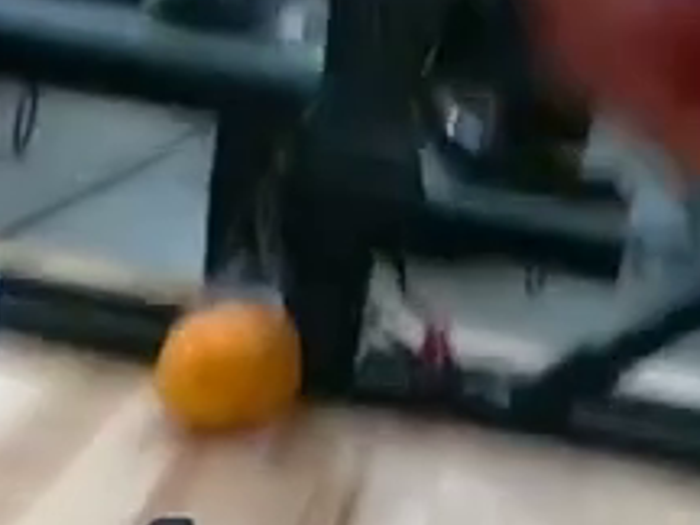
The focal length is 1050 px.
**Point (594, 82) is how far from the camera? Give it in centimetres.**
17.2 cm

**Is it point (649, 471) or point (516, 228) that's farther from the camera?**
point (516, 228)

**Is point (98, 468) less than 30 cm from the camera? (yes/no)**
no

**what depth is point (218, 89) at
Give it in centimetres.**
96.3 cm

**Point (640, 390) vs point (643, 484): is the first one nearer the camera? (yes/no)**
no

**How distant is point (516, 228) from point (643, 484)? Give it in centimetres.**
40.6 cm

